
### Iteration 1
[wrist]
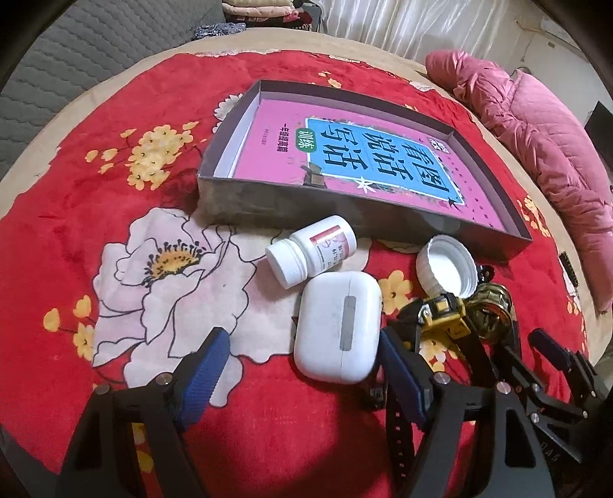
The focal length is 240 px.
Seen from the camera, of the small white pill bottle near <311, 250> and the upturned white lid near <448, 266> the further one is the upturned white lid.
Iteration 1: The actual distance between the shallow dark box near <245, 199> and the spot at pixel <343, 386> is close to 0.118 metres.
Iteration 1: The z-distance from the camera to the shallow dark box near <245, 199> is 0.131 metres.

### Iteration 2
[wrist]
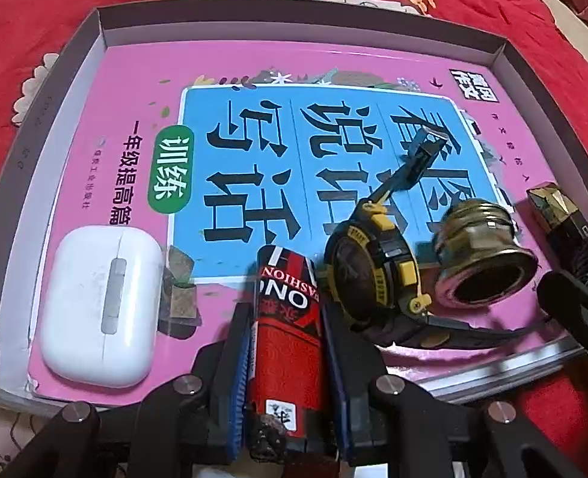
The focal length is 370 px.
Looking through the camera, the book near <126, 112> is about 0.175 metres away.
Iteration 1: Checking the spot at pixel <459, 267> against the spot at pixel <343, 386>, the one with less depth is the spot at pixel <343, 386>.
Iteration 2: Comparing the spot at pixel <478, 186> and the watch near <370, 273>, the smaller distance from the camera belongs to the watch near <370, 273>.
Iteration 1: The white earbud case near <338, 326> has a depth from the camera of 0.109 metres.
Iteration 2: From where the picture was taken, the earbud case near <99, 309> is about 0.108 metres away.
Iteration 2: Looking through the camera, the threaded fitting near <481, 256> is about 0.118 metres away.
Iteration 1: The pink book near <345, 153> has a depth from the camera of 0.203 metres.
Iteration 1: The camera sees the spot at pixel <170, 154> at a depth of 0.177 metres.
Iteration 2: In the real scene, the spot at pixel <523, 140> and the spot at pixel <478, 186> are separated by 0.070 metres, point to point.
